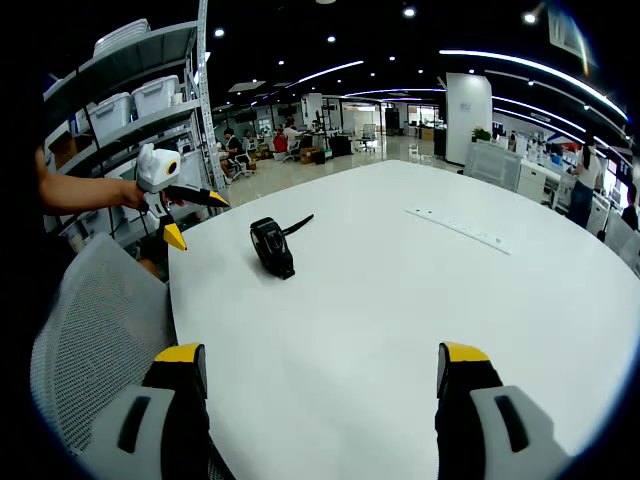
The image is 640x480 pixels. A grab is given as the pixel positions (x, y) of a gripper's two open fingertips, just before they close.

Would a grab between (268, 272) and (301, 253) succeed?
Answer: No

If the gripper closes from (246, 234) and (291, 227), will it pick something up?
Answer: No

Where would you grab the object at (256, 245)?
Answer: [[248, 249], [290, 231]]

